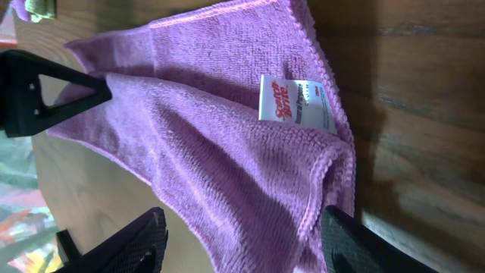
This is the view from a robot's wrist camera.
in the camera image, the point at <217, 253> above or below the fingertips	Below.
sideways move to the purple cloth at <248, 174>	0.4cm to the right.
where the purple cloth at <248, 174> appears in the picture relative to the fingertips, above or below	Above.
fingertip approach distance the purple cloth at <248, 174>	3.0cm.
